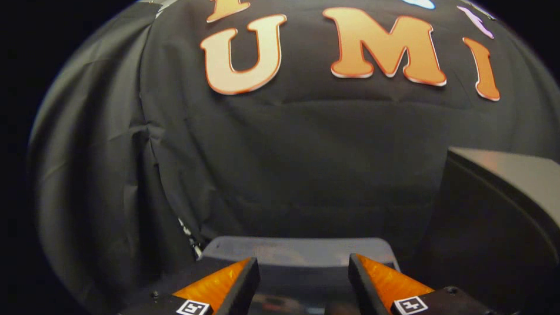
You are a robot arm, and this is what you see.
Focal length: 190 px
Who's farther from the camera here, the point at (347, 99) or the point at (153, 164)?

The point at (153, 164).

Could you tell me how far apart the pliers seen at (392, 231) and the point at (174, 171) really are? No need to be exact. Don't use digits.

No pliers in this image.

Locate a black cloth wall with one point.

(299, 159)

The point at (429, 158) and the point at (181, 146): which is further from the camera?

The point at (181, 146).

